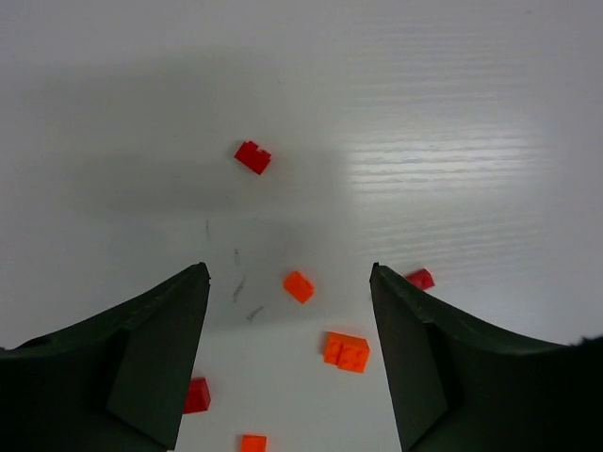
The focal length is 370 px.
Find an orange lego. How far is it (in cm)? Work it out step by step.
Location: (296, 284)
Opposite edges: (288, 276), (309, 297)
Size in pixels = sqrt((309 - 288)^2 + (297 - 276)^2) = 30 px
Actual size: about 1.7 cm
Distance from the camera = focal length * actual size / size in pixels = 370 * 1.7 / 30 = 21.0 cm
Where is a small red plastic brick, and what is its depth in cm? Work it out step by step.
Location: (254, 157)
Opposite edges: (240, 148), (267, 166)
Size in pixels = sqrt((267 - 240)^2 + (166 - 148)^2) = 32 px
Actual size: about 1.6 cm
Distance from the camera = focal length * actual size / size in pixels = 370 * 1.6 / 32 = 18.5 cm
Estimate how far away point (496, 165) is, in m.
0.202
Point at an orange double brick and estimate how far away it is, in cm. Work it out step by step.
Location: (346, 352)
Opposite edges: (325, 348), (367, 357)
Size in pixels = sqrt((367 - 325)^2 + (357 - 348)^2) = 43 px
Actual size: about 2.5 cm
Distance from the camera = focal length * actual size / size in pixels = 370 * 2.5 / 43 = 21.5 cm
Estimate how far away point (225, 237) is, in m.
0.208
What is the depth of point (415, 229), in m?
0.209
